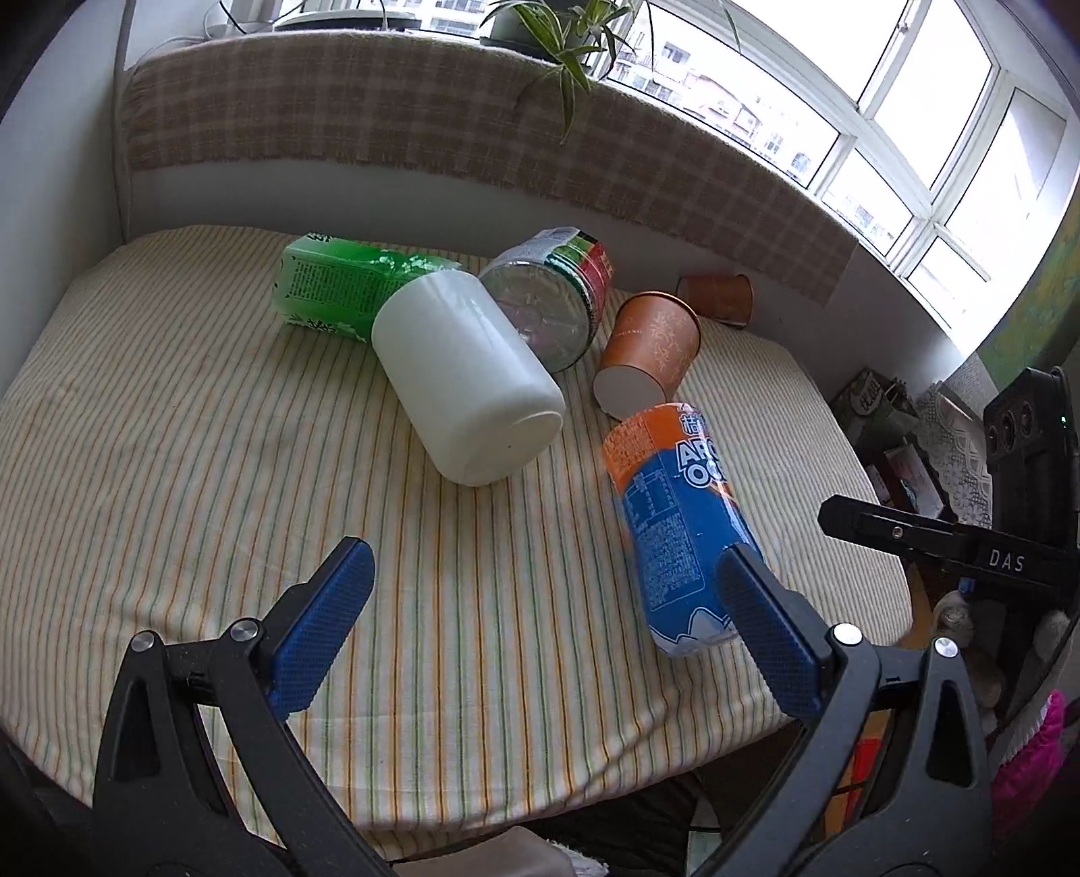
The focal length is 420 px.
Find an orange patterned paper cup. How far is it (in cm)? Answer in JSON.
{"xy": [649, 351], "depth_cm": 25.8}
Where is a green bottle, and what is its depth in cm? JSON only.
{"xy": [343, 284], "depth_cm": 21.2}
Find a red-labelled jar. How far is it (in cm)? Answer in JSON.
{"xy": [553, 297], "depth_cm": 23.4}
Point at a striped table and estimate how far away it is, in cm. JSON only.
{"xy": [202, 438], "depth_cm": 17.1}
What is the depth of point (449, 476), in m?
0.20
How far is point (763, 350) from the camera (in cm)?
46.2
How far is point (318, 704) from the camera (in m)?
0.12
